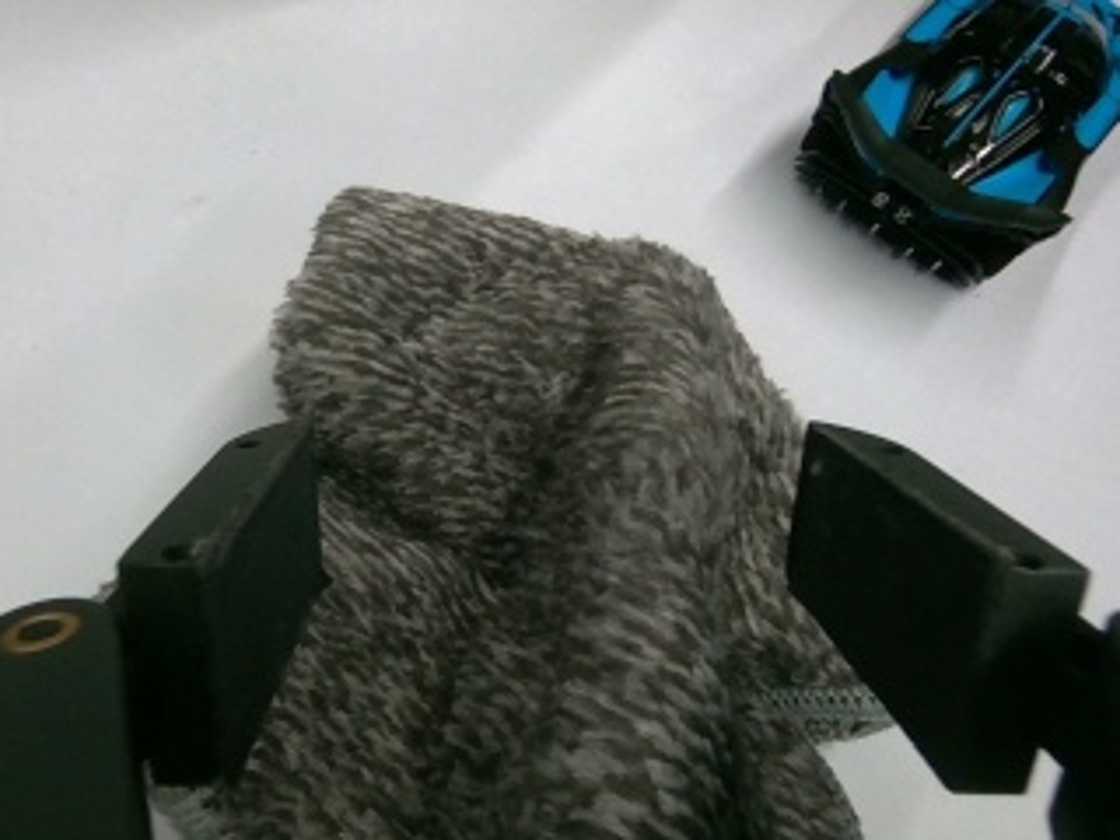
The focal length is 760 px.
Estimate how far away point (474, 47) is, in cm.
23.9
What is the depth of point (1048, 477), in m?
0.189
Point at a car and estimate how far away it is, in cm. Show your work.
Pixel: (960, 127)
Opposite edges: (887, 47), (1078, 171)
Size in pixels = √((1078 - 887)² + (171 - 47)²) = 228 px
Real size ≈ 6.1 cm
Depth = focal length × real size / size in pixels = 760 × 6.1 / 228 = 20.3 cm
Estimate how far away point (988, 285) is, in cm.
21.4
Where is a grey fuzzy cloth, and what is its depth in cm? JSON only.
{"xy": [568, 677], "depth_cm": 8.7}
